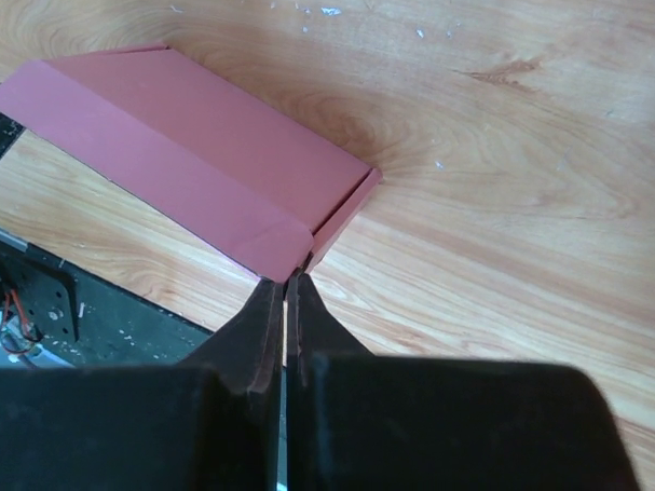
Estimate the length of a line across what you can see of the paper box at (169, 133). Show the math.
True span ≈ 12.4 cm
Opposite edges: (47, 60), (338, 235)
Span in pixels = √((338 - 47)² + (235 - 60)²) = 340 px
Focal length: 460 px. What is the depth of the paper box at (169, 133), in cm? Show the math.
Distance = focal length × true span / span in pixels = 460 × 12.4 / 340 = 16.8 cm
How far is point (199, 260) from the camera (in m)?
0.293
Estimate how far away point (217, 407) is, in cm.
3.8
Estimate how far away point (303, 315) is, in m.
0.104
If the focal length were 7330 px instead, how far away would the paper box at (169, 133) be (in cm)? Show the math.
Distance = focal length × true span / span in pixels = 7330 × 12.4 / 340 = 267.3 cm
